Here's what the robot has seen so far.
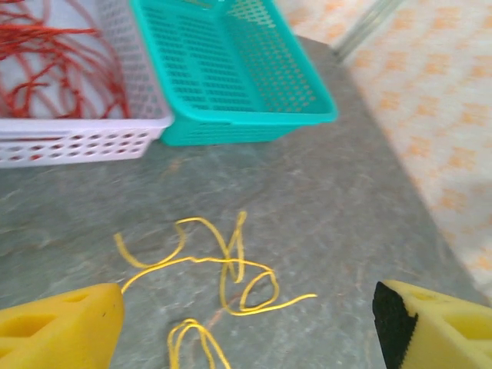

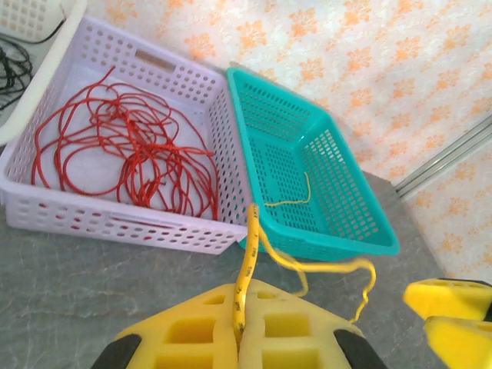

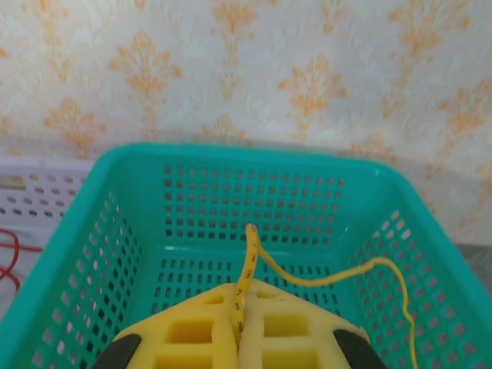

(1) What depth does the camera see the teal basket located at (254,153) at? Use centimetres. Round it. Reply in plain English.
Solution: That's 27 cm.
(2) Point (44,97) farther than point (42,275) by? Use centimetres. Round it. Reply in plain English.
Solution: Around 11 cm, I think.
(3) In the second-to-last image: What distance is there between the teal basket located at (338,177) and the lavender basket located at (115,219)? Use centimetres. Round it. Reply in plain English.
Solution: ~41 cm
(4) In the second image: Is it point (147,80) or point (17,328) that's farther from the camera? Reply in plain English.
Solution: point (147,80)
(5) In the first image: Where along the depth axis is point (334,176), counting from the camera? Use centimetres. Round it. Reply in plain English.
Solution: Maybe 54 cm.
